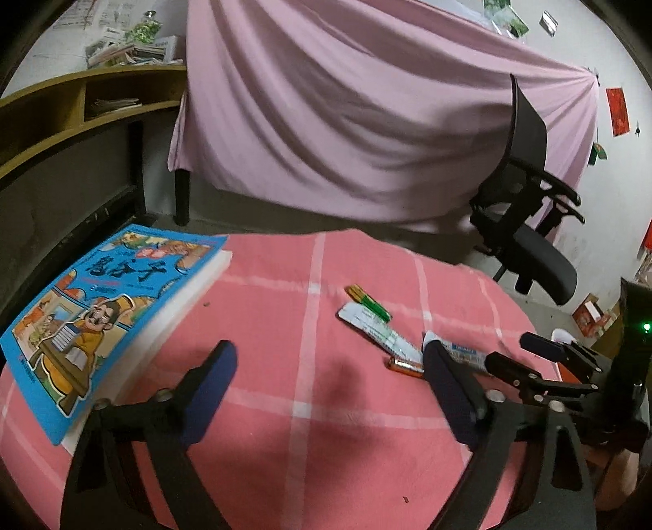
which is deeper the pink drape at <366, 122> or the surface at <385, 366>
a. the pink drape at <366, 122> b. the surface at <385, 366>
a.
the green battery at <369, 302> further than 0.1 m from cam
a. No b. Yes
b.
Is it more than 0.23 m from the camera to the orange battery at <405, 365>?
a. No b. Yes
a.
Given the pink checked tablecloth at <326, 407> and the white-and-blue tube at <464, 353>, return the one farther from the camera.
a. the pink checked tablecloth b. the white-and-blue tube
b.
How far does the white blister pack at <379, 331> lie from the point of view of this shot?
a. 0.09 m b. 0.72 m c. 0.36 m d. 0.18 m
d.
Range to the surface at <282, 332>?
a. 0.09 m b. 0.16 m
b.
